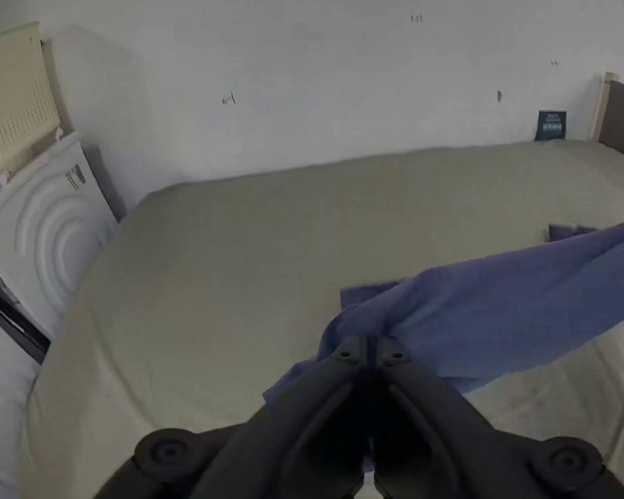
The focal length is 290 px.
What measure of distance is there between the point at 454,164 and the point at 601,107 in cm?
87.9

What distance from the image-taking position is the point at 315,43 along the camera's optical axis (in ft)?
2.390

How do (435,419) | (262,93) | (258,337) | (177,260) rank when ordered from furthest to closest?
(262,93) > (177,260) > (258,337) > (435,419)

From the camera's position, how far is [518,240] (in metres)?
0.500

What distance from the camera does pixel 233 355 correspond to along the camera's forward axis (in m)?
0.445

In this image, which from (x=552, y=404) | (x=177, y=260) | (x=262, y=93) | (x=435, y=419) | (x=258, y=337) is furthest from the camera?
(x=262, y=93)

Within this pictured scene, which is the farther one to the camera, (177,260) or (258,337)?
(177,260)

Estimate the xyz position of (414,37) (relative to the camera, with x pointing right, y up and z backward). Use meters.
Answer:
(0.293, 0.670, -0.694)

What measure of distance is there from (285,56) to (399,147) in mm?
508

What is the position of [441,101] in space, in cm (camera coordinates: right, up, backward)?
(43.5, 51.6, -82.9)

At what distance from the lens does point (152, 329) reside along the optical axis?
51.2cm

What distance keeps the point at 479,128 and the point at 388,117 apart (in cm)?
37.2

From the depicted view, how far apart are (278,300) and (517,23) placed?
1158mm

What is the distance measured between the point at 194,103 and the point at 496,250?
0.996 metres

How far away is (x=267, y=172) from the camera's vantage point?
3.338ft

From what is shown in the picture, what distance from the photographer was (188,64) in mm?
765

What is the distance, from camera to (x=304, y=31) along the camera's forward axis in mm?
704

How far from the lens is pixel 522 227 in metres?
0.525

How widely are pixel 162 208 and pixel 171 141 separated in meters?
0.261

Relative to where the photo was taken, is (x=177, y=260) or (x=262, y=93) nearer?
(x=177, y=260)

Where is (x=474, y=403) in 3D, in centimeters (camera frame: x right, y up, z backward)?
(20.4, -21.6, -30.9)

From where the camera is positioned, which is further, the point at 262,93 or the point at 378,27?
the point at 262,93

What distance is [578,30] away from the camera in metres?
0.537
